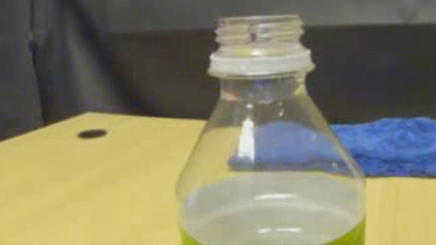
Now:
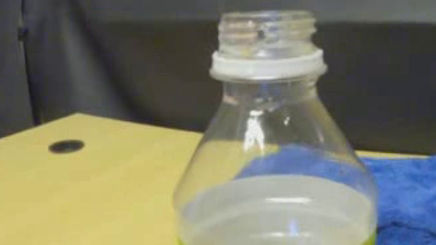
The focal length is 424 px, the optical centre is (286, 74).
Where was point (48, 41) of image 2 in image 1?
[56, 53]
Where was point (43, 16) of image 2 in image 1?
[50, 30]
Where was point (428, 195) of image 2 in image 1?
[379, 139]
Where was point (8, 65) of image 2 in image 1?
[20, 74]
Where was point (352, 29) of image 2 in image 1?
[318, 31]
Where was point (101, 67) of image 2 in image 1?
[107, 73]
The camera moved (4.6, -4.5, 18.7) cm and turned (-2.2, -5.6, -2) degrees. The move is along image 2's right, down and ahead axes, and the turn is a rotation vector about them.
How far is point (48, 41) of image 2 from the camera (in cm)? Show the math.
Match in image 1: (56, 53)
Lens distortion: too large to triangulate
Estimated depth ≈ 89.6 cm
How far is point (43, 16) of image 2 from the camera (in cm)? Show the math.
Match in image 1: (50, 30)
Lens distortion: too large to triangulate
Estimated depth ≈ 89.2 cm
